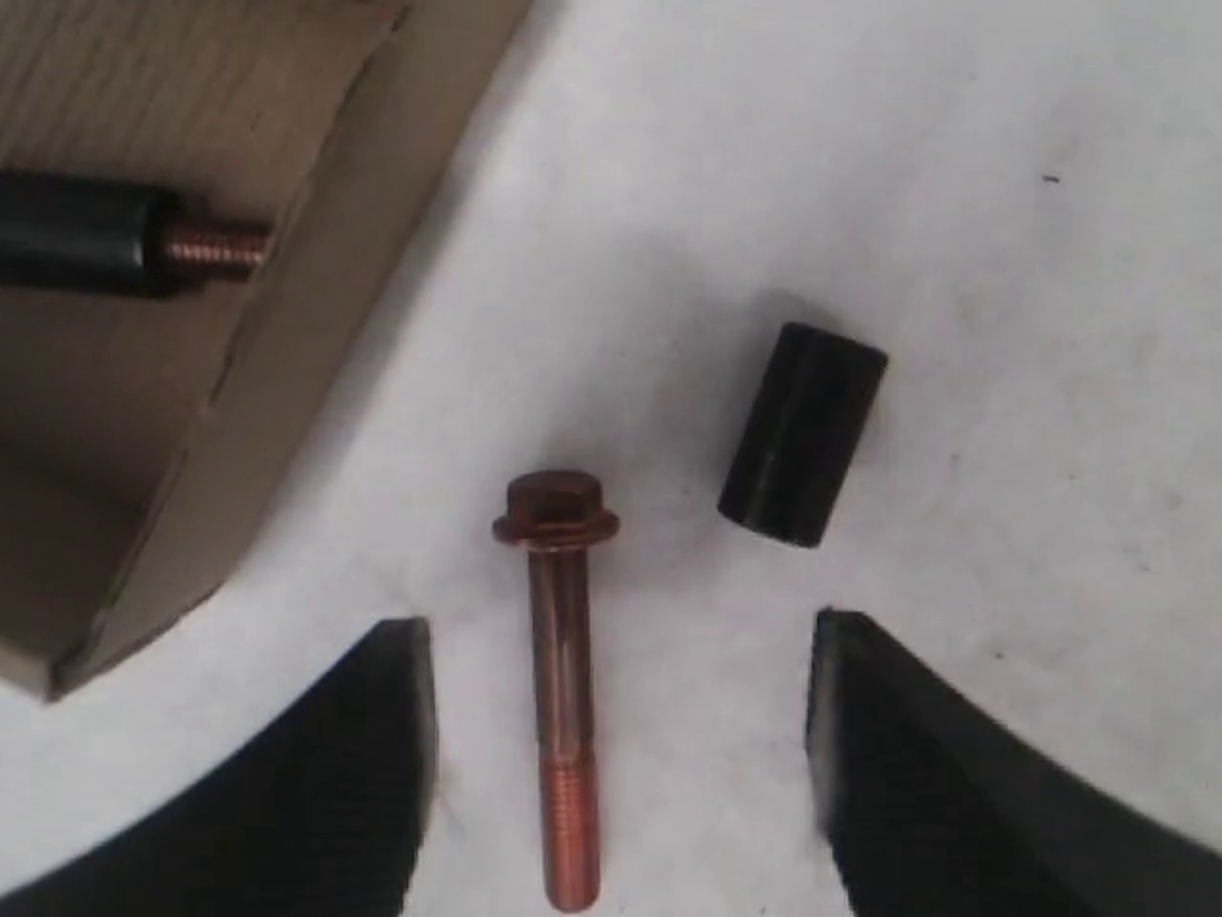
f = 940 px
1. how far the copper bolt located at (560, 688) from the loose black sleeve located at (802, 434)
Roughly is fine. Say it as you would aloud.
fifty-five millimetres
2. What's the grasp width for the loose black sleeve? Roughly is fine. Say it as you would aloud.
seventeen millimetres
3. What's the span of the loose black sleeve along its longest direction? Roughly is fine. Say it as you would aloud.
thirty-two millimetres
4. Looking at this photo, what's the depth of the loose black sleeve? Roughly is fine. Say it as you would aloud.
one hundred forty-two millimetres
